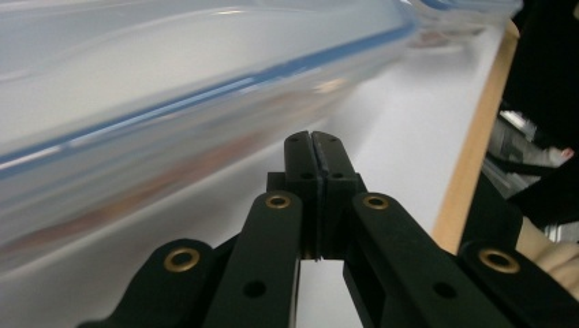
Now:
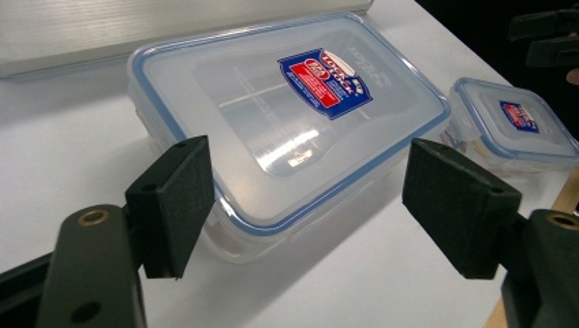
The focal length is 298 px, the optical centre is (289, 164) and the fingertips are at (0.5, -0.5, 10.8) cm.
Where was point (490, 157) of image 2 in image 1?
[425, 13]
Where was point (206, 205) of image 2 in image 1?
out of view
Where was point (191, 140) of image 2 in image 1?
out of view
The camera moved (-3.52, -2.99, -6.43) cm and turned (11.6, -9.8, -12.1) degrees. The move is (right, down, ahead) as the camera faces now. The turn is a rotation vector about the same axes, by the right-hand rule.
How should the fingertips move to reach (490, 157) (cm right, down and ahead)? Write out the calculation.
Match in image 1: (425, 13)
Lens distortion: small
Corrected for the turn = (425, 13) rotated by (-11.6, 9.8, 12.1) degrees = (504, 108)
Parallax in y = 108 − 157 = -49 px
Pixels from centre = 108 − 164 = -56 px
Depth = (focal length × move down − pixels from centre × move ahead) ÷ parallax = (298 × (-2.99) − (-56) × (-6.43)) ÷ (-49) = (-891.02 − 360.08) ÷ (-49) = -1251.1 ÷ (-49) = 25.5 cm
Right of the camera ≈ 17.4 cm
Down from the camera ≈ -0.6 cm
From the fingertips = (right, down, depth) − fingertips = (17.4, -0.6, 25.5) − (0.5, -0.5, 10.8) = (16.9, -0.1, 14.7) cm
Would closing now pinch that exact spot? no
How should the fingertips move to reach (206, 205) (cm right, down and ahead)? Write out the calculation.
Match in image 1: out of view, so can't triangulate
Estimated depth ≈ 10.1 cm
Right of the camera = (x − centre x) × depth ÷ focal length = (206 − 289) × 10.1 ÷ 298 = -2.8 cm
Down from the camera = (y − centre y) × depth ÷ focal length = (205 − 164) × 10.1 ÷ 298 = 1.4 cm
From the fingertips = (right, down, depth) − fingertips = (-2.8, 1.4, 10.1) − (0.5, -0.5, 10.8) = (-3.3, 1.9, -0.7) cm
Would closing now pinch that exact spot? maybe
